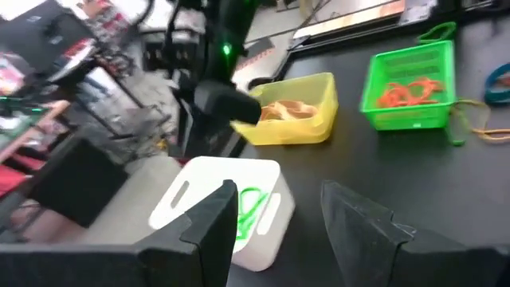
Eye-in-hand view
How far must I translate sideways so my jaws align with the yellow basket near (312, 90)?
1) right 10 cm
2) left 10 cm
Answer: 1
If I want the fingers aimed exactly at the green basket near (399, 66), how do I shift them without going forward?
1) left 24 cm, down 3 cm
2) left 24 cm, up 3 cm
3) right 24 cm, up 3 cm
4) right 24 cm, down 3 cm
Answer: 3
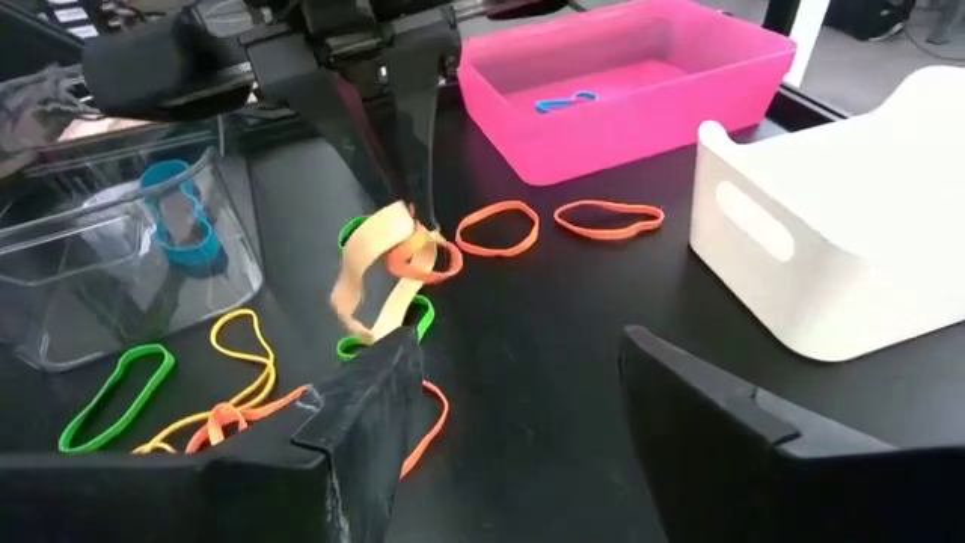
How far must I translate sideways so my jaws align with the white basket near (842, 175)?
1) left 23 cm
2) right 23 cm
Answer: 2
